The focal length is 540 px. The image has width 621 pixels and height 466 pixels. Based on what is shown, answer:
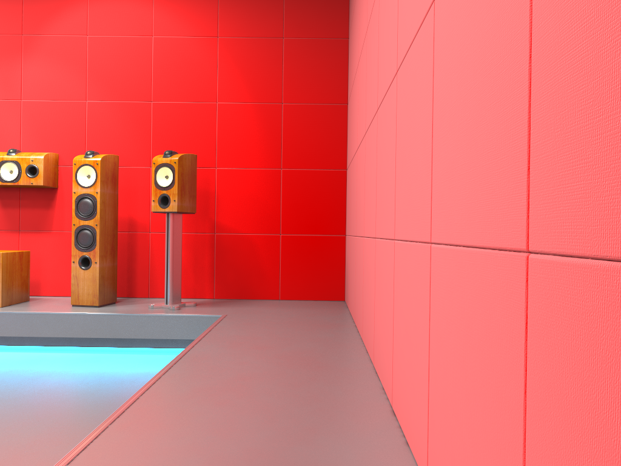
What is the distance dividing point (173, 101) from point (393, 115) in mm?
2841

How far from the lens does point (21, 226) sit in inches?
162

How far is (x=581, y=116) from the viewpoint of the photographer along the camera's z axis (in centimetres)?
48

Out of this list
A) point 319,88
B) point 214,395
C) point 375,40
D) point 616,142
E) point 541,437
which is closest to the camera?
point 616,142

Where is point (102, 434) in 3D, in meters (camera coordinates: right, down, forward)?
(-0.53, 0.51, 1.36)

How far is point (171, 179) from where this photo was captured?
3.55 meters

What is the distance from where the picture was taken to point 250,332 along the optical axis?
2.76 m

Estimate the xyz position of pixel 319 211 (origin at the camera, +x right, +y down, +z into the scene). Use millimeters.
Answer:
(72, -164, 4098)

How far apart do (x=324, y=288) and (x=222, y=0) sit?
233 centimetres

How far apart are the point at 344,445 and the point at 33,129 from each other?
3.80m

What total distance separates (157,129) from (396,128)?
294 centimetres

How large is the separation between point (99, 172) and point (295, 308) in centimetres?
159

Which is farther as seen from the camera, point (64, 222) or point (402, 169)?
point (64, 222)

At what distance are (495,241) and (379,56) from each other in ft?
4.92

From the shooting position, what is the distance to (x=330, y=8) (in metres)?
4.10

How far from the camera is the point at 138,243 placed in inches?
162

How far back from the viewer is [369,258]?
2341 mm

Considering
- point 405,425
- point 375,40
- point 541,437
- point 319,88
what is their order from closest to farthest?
point 541,437
point 405,425
point 375,40
point 319,88

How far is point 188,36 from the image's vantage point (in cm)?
411

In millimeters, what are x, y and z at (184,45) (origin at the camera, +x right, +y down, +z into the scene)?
(-966, -1434, 4108)

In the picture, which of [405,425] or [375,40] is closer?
[405,425]

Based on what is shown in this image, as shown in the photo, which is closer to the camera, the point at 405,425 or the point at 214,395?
the point at 405,425

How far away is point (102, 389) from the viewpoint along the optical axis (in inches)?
102
